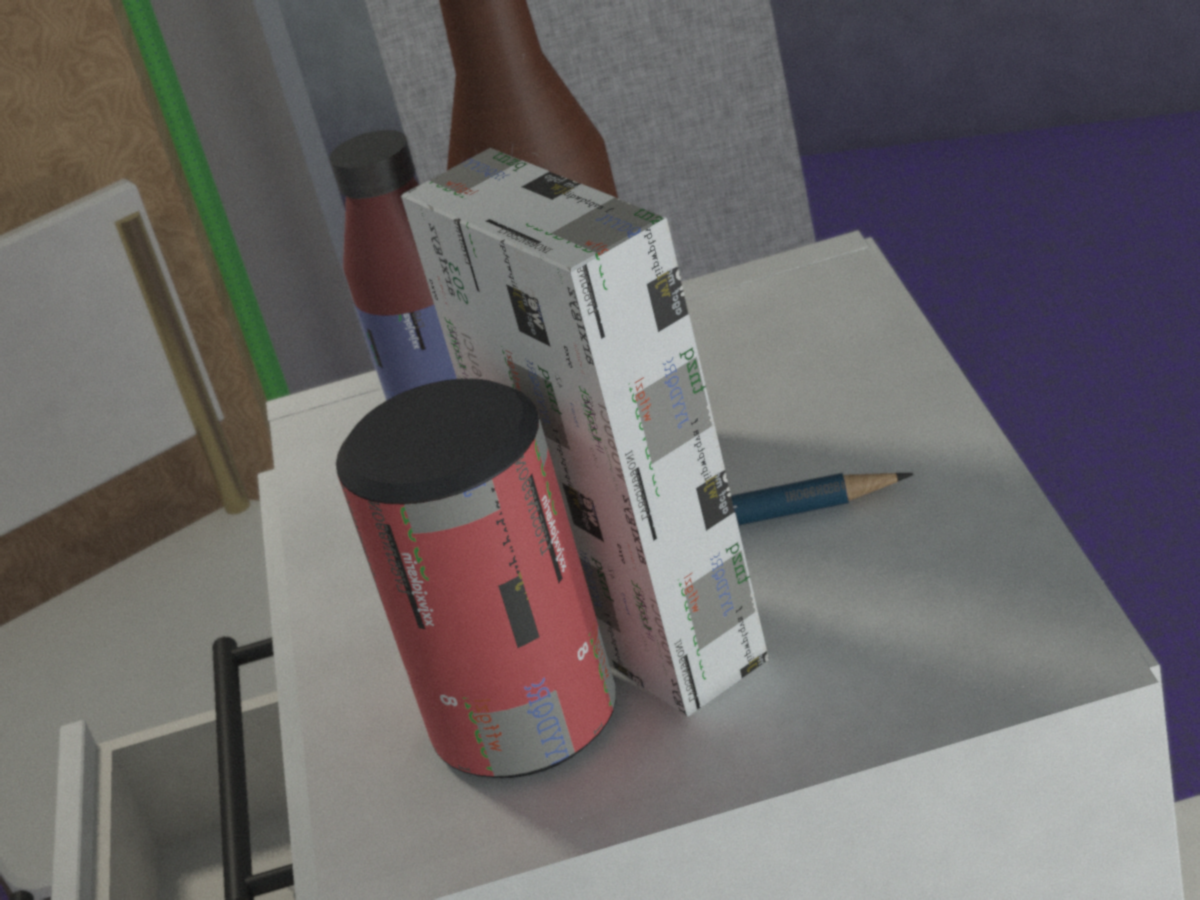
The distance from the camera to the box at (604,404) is 659 millimeters.
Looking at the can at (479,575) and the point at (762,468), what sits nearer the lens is the can at (479,575).
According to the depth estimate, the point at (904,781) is 692 millimeters from the camera.
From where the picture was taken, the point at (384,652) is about 795 millimeters away.
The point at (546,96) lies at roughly 763 millimeters from the camera.
